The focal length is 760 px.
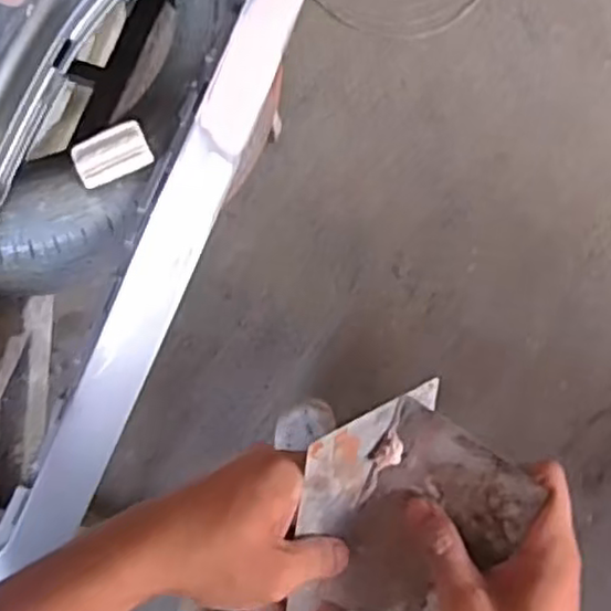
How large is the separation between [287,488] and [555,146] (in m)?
1.430

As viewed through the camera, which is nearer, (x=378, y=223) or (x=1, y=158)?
(x=1, y=158)

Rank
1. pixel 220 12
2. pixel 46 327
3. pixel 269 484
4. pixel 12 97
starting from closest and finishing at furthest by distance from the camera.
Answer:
pixel 269 484 → pixel 12 97 → pixel 220 12 → pixel 46 327

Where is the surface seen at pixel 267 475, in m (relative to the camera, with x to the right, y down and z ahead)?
(-0.020, 0.087, 0.393)

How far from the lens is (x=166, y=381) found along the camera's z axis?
154.4 centimetres

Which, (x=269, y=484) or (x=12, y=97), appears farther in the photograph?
(x=12, y=97)

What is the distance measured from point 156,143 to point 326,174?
0.990 m

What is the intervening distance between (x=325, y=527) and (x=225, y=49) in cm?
51.1

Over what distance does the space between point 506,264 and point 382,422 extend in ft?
4.013

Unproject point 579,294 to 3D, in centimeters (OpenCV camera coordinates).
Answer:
(55.4, -2.4, 156.6)

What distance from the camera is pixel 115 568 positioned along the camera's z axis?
372mm

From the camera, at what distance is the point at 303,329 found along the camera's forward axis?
158.8 centimetres

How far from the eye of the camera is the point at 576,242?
1.581 meters

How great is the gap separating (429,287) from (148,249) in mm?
963

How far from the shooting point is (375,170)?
169.7 centimetres

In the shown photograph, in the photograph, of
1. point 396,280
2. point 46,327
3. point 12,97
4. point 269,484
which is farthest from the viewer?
point 396,280

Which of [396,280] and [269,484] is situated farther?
[396,280]

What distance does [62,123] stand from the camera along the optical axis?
871mm

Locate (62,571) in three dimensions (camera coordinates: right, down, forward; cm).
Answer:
(-11.9, 13.0, 37.2)

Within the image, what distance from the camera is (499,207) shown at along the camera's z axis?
1.618m

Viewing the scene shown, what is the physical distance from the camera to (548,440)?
1504 mm

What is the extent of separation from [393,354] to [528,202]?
43.7 centimetres

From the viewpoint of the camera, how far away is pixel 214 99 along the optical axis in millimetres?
743
